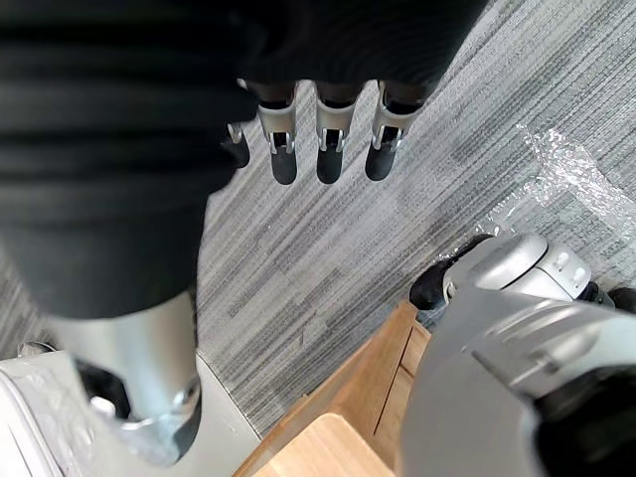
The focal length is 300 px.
Please give distance of the spot at (412, 166) from the spot at (307, 234). Use inches. Answer: 11.2
Please give distance of the spot at (205, 209) from the spot at (560, 237). Use inches. Answer: 26.7
Please give distance of the spot at (16, 371) from the spot at (263, 240). Use inches. Answer: 23.6
